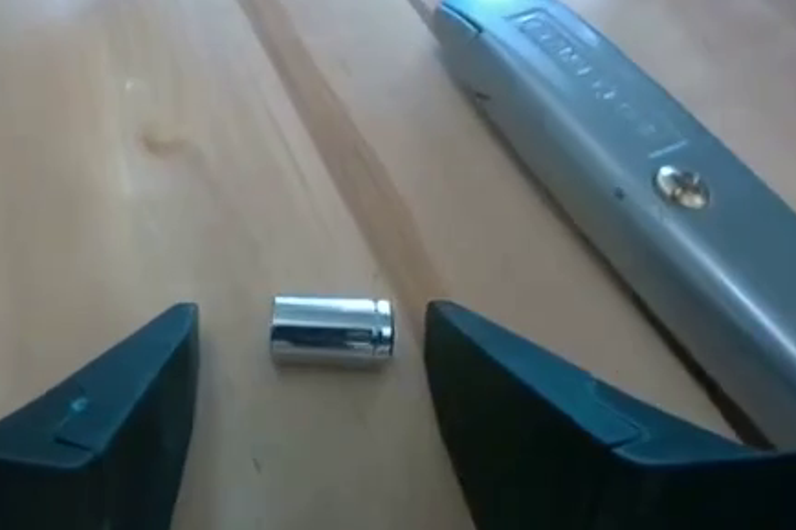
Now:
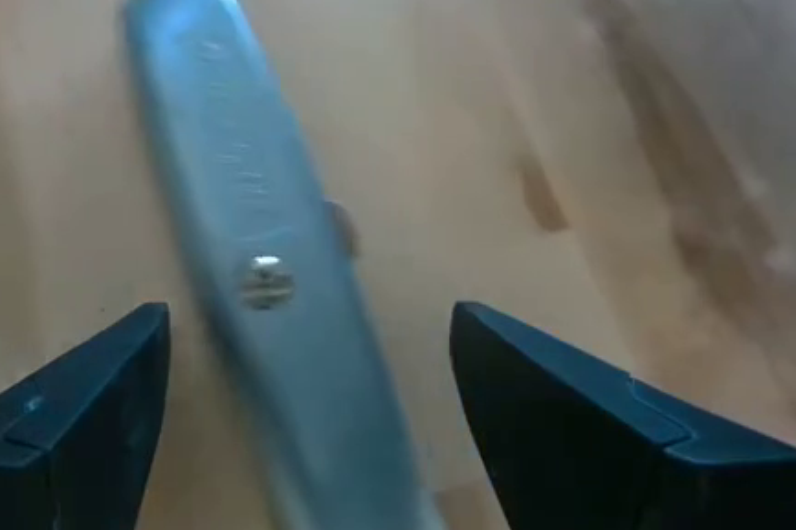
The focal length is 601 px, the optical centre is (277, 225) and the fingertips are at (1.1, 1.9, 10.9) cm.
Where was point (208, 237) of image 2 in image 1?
[607, 161]
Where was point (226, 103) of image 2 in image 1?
[573, 57]
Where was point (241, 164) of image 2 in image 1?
[612, 99]
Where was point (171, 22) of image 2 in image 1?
[489, 6]
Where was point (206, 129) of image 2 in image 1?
[565, 77]
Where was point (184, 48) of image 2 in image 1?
[512, 23]
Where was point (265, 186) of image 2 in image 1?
[644, 114]
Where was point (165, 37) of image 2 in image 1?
[493, 18]
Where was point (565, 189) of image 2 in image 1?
out of view
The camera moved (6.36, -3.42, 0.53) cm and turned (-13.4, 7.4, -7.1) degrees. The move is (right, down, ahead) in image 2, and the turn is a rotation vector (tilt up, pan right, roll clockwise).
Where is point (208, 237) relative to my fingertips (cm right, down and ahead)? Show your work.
In image 1: (607, 161)
Lens distortion: small
With the camera's turn undone = (607, 161) rotated by (13.4, -7.4, 7.1) degrees = (538, 58)
Shift in x = 538 - 208 = 330 px
Pixels from centre = 538 - 277 = 261 px
Depth = (focal length * move right - pixels from centre * move ahead) / shift = (601 * 6.36 - 261 * 0.53) / 330 = (3822.36 - 138.33) / 330 = 3684.03 / 330 = 11.2 cm
Right of the camera = (x - centre x) * depth / focal length = (208 - 277) * 11.2 / 601 = -1.3 cm
Down from the camera = (y - centre y) * depth / focal length = (237 - 225) * 11.2 / 601 = 0.2 cm
From the fingertips = (right, down, depth) - fingertips = (-1.3, 0.2, 11.2) - (1.1, 1.9, 10.9) = (-2.4, -1.7, 0.3) cm
Would closing now pinch that exact spot? maybe
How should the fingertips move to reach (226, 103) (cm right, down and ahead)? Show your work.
In image 1: (573, 57)
Lens distortion: small
With the camera's turn undone = (573, 57) rotated by (13.4, -7.4, 7.1) degrees = (531, -57)
Shift in x = 531 - 226 = 305 px
Pixels from centre = 531 - 277 = 254 px
Depth = (focal length * move right - pixels from centre * move ahead) / shift = (601 * 6.36 - 254 * 0.53) / 305 = (3822.36 - 134.62) / 305 = 3687.74 / 305 = 12.1 cm
Right of the camera = (x - centre x) * depth / focal length = (226 - 277) * 12.1 / 601 = -1.0 cm
Down from the camera = (y - centre y) * depth / focal length = (103 - 225) * 12.1 / 601 = -2.5 cm
From the fingertips = (right, down, depth) - fingertips = (-1.0, -2.5, 12.1) - (1.1, 1.9, 10.9) = (-2.1, -4.4, 1.2) cm
Would closing now pinch that exact spot? no
